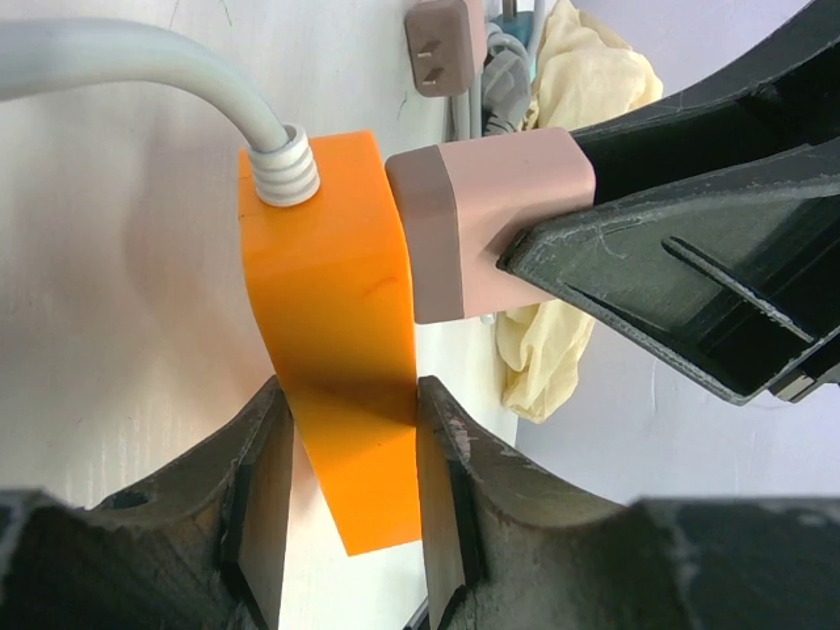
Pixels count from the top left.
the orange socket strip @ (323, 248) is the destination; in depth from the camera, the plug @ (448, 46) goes closer
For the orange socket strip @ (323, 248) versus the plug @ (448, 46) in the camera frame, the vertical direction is down.
